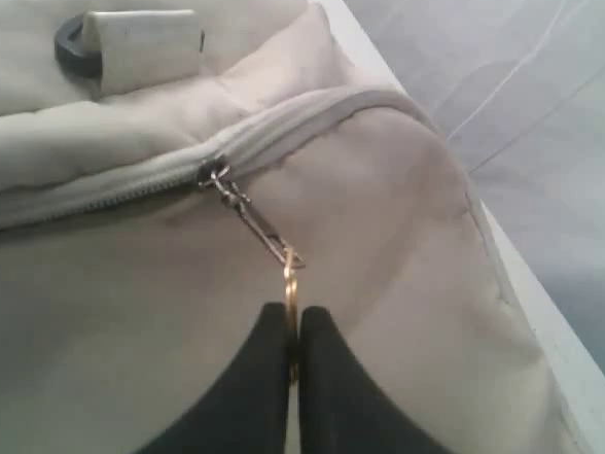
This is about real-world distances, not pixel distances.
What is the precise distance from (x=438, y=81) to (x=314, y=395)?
1.874 ft

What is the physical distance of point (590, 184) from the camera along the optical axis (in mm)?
491

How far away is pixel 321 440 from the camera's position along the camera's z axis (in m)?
0.071

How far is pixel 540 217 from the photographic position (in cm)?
54.6

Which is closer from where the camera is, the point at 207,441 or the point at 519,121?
the point at 207,441

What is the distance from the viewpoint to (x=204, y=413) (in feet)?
0.245

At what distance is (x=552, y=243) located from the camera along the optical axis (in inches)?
21.40

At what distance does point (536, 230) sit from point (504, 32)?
0.209 metres

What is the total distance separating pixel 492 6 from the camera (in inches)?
20.14

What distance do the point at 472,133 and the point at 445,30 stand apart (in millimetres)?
119

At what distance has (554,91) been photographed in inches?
19.29

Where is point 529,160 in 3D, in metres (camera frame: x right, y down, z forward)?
(0.237, -0.070, 0.535)

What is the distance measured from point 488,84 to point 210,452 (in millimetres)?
555

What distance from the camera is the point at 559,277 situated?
0.547 m

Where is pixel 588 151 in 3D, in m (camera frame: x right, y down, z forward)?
(0.268, -0.071, 0.483)

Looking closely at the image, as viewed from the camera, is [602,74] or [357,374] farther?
[602,74]

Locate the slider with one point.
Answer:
[213,174]

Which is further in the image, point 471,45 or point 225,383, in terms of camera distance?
point 471,45
